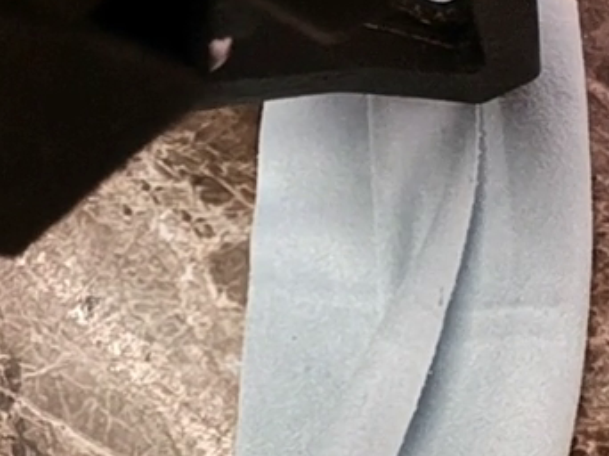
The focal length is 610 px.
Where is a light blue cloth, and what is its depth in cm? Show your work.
Position in the image: (415, 330)
Edge pixels: (250, 303), (584, 329)
Apparent size = √((584 − 250)² + (329 − 303)²) = 335 px
Real size ≈ 6.5 cm
Distance = focal length × real size ÷ apparent size = 610 × 6.5 ÷ 335 = 11.8 cm
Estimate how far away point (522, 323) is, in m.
0.108
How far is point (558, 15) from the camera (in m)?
0.107
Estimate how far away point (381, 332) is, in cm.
11.3
